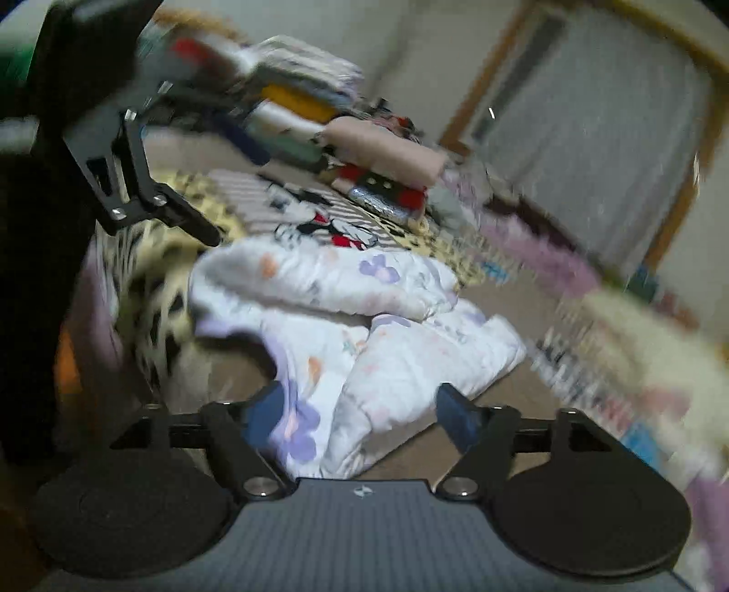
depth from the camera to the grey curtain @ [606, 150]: 1.326 m
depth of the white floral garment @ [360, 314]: 0.288 m
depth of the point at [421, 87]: 2.008 m
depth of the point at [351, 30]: 1.697 m
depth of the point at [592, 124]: 1.341 m
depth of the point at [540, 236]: 1.687 m
